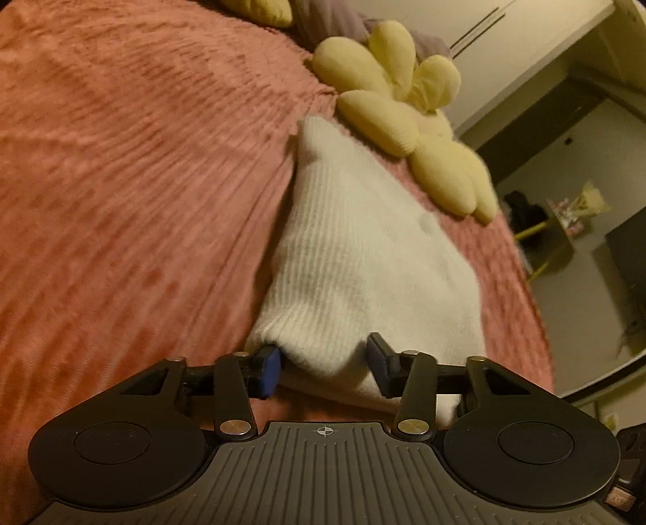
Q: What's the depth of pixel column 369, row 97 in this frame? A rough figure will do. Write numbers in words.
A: four hundred ten millimetres
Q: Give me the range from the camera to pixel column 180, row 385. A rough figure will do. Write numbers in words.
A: seventy-six millimetres
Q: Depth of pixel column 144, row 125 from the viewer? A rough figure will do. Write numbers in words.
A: two hundred one millimetres
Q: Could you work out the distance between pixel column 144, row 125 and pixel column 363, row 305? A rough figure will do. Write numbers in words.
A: two hundred twenty-five millimetres
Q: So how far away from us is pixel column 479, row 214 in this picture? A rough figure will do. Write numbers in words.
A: five hundred forty-nine millimetres
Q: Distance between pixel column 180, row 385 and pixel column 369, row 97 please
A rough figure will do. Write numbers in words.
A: four hundred fifty-eight millimetres
